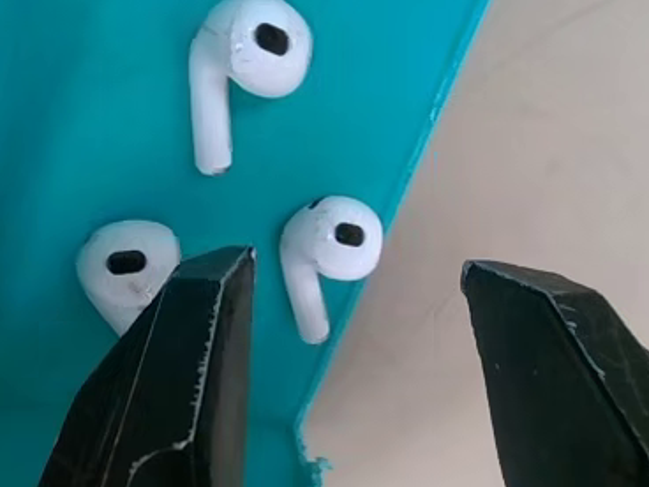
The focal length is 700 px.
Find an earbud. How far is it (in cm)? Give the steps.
Position in the image: (253, 41)
Edge pixels: (192, 122), (289, 8)
Span in pixels = √((289 - 192)² + (122 - 8)²) = 150 px
Real span ≈ 2.5 cm
Depth = focal length × real span / span in pixels = 700 × 2.5 / 150 = 11.7 cm
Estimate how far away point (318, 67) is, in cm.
12.5
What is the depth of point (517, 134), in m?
0.143
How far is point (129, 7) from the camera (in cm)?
10.9
